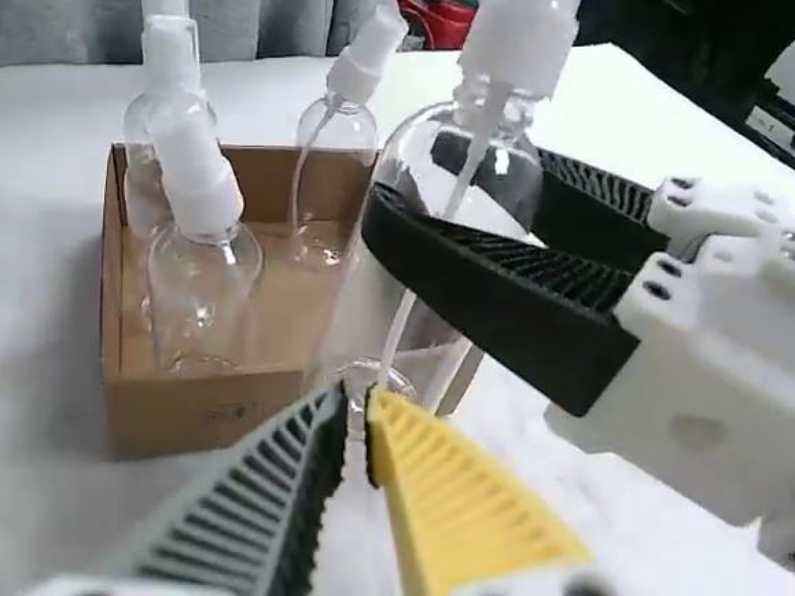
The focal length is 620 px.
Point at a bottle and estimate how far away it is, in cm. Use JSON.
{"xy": [205, 258], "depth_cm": 22.2}
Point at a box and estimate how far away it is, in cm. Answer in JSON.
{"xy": [158, 411], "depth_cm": 24.1}
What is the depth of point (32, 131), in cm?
39.1
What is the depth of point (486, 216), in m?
0.157
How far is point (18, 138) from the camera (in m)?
0.384
